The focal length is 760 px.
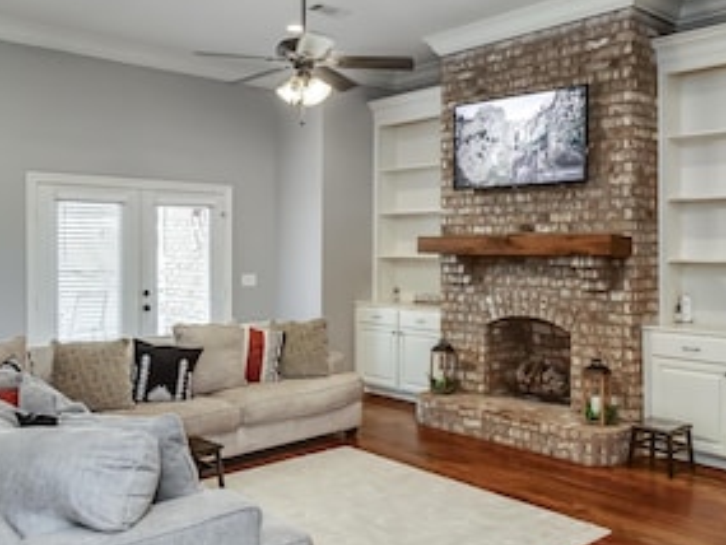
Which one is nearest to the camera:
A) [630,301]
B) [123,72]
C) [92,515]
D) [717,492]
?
[92,515]

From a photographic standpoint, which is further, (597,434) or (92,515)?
(597,434)

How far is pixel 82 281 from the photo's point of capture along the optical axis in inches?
263

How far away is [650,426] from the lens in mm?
5111

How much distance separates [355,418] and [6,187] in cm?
338

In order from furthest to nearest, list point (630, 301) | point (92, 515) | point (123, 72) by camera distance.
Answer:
point (123, 72), point (630, 301), point (92, 515)

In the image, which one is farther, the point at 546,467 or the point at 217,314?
the point at 217,314

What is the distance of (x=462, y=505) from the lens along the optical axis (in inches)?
170

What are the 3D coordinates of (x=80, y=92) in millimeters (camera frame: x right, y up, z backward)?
(-2417, 1521, -6637)

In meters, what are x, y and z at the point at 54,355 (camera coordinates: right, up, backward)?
(-1.94, -0.53, -4.81)

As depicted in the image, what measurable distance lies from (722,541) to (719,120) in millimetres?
3083

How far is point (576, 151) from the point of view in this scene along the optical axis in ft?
18.3

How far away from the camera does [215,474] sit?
4697 millimetres

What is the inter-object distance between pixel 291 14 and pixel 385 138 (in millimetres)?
2308

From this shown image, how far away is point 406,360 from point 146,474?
5.24 meters

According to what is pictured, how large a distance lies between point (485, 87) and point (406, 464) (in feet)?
10.2

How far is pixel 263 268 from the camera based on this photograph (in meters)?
7.94

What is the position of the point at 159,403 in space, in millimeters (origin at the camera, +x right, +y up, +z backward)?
(-1350, -879, -5040)

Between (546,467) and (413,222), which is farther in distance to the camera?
(413,222)

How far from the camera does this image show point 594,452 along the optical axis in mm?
5124

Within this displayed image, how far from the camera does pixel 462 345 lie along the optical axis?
6.57 meters

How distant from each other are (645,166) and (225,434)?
3488 mm

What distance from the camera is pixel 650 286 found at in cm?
556
